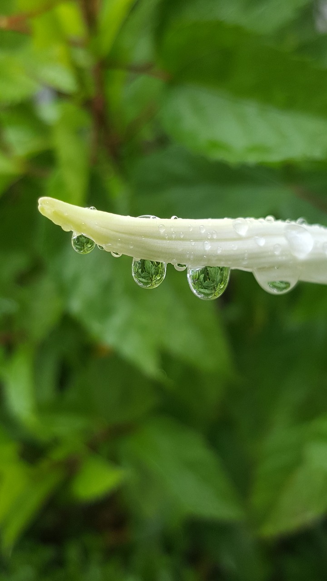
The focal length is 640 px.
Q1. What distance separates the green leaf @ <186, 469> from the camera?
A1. approximately 24.0 cm

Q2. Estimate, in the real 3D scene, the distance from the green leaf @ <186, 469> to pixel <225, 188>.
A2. approximately 10.5 cm

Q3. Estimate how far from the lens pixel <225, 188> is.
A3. approximately 21.6 cm

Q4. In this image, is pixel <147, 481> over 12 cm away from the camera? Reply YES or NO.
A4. YES

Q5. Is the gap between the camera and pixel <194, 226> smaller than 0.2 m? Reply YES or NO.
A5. YES

